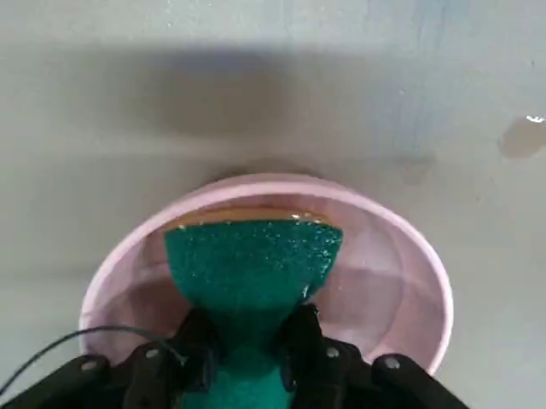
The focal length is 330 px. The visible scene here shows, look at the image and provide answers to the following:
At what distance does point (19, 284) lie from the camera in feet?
0.54

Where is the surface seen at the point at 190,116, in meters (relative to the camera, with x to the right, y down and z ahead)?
(-0.035, -0.038, 0.137)

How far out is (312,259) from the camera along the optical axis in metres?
0.12

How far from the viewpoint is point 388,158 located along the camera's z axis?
15.1cm

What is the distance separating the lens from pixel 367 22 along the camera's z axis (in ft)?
0.41

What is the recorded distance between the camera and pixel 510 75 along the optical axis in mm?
139

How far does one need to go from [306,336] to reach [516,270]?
0.478ft

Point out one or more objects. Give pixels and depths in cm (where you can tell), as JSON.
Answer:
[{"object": "sponge", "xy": [252, 265], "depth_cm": 12.2}, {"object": "pink bowl", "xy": [401, 255]}]

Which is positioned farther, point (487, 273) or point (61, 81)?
point (487, 273)

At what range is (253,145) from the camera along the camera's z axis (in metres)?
0.14

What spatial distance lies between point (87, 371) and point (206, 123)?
0.10m

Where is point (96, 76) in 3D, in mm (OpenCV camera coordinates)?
(-70, -52, 128)

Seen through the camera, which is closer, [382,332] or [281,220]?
[281,220]

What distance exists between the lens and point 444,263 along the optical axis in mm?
179

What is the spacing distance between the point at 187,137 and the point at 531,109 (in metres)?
0.15

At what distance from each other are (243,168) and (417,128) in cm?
7.9

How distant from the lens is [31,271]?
163mm

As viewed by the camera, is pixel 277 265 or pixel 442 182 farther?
pixel 442 182
